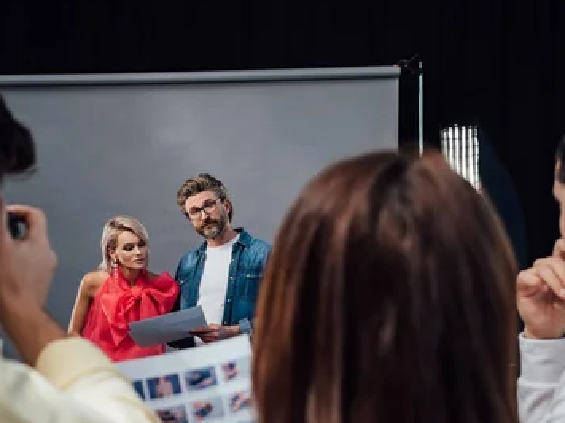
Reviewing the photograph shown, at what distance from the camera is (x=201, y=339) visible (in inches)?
155

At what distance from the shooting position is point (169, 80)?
4514 millimetres

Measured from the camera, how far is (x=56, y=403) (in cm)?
67

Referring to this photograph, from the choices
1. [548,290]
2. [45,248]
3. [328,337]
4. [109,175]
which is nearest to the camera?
[328,337]

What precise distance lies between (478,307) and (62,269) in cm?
400

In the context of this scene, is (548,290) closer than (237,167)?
Yes

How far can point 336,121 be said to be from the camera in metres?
4.54

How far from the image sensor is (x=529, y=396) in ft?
4.27

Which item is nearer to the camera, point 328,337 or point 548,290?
point 328,337

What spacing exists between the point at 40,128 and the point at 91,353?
12.5 ft

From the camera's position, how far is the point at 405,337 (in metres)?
0.64

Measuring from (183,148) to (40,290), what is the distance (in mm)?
3740

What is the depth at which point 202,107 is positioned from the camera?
4550mm

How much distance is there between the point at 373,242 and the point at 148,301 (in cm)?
356

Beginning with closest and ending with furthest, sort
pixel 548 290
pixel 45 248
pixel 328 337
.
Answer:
1. pixel 328 337
2. pixel 45 248
3. pixel 548 290

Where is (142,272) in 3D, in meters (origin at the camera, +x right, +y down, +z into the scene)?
(-0.63, 0.28, 4.22)

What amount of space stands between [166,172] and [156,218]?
0.23 metres

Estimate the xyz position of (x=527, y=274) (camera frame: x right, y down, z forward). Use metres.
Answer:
(0.36, 0.09, 1.40)

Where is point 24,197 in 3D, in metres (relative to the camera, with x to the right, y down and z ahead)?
(-1.22, -0.06, 4.41)

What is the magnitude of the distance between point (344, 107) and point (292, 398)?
154 inches

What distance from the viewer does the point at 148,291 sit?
415 cm

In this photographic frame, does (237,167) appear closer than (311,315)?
No

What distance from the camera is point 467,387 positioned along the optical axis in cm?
66
